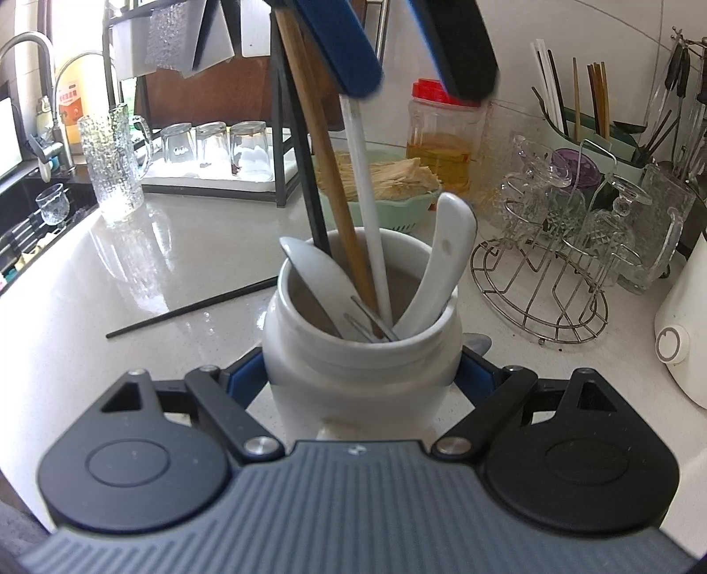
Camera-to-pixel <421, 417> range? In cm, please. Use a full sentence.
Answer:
Pixel <421, 417> sits 10.7 cm from the camera.
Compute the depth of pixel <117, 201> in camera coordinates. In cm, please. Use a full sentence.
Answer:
The photo places pixel <117, 201> at a depth of 37.0 cm.
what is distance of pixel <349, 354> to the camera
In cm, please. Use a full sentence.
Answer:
Pixel <349, 354> sits 8.9 cm from the camera.
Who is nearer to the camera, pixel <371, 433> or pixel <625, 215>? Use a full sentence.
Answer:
Looking at pixel <371, 433> and pixel <625, 215>, the camera sits closer to pixel <371, 433>.
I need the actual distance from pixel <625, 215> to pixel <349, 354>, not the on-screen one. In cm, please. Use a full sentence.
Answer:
Measured point to point, pixel <625, 215> and pixel <349, 354> are 33.4 cm apart.
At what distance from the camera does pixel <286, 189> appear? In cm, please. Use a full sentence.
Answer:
The distance between the lens and pixel <286, 189> is 40.1 cm.
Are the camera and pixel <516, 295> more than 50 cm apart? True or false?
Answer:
false
